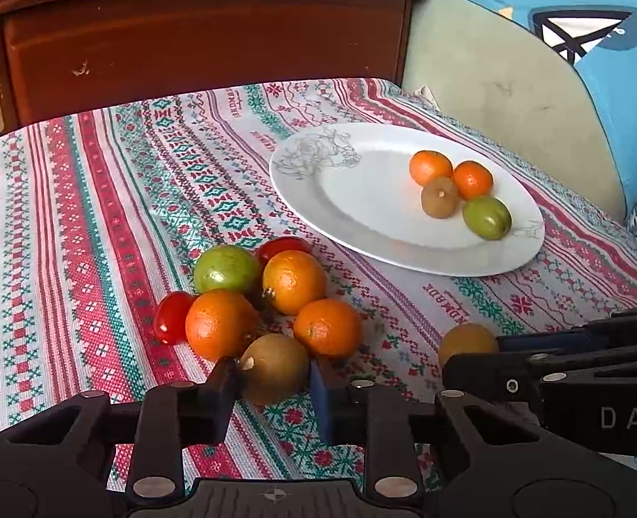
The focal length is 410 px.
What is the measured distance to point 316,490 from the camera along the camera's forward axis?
2.35 inches

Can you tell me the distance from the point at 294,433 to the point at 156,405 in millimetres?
80

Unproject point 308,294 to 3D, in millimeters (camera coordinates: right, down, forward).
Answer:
(-4, 16, 184)

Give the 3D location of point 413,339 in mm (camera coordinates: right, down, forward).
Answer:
(47, 39, 195)

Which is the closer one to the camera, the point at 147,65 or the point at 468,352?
the point at 468,352

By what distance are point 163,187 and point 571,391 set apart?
0.267m

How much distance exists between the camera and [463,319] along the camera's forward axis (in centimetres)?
20.5

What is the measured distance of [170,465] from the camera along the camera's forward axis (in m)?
0.064

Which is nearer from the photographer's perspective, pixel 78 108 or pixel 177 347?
pixel 177 347

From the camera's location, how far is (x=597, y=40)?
0.280 m

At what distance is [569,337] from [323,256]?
0.138m

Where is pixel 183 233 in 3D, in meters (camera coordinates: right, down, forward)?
(-0.080, -0.015, 0.235)

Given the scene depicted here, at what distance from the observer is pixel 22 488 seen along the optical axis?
0.047 metres

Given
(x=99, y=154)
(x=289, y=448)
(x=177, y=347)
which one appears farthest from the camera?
(x=99, y=154)

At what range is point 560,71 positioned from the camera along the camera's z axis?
1.073 ft

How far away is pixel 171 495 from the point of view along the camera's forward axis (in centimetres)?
5.6

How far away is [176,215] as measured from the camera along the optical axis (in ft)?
0.801

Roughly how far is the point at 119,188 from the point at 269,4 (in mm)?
231

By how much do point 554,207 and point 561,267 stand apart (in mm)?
81

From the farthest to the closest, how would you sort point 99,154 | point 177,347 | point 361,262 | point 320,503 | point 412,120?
point 412,120 > point 99,154 > point 361,262 > point 177,347 > point 320,503

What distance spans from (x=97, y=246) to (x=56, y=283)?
1.38 inches

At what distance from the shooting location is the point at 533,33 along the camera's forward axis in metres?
0.333

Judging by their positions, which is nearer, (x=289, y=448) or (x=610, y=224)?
(x=289, y=448)
